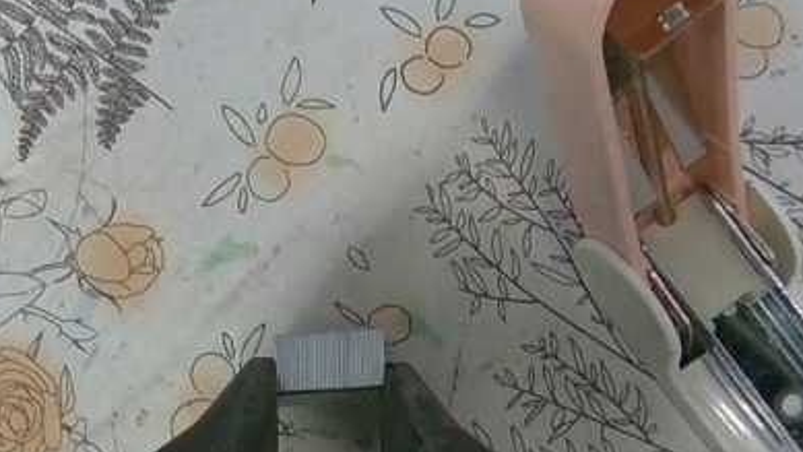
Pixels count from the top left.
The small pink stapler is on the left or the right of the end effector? Right.
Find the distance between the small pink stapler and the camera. 13.3 cm.
